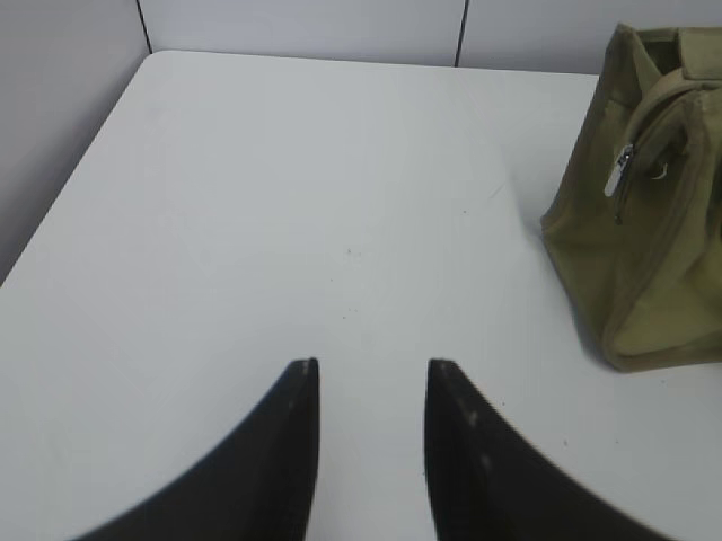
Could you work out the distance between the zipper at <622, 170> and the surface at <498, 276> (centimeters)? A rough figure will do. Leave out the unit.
13
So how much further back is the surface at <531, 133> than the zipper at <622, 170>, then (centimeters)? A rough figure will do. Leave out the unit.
22
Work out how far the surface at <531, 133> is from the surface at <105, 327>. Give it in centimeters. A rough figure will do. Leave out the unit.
45
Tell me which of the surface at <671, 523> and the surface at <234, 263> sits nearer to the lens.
surface at <671, 523>
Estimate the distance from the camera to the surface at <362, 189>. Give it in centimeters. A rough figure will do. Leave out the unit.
52
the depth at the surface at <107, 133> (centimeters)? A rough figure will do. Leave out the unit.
57
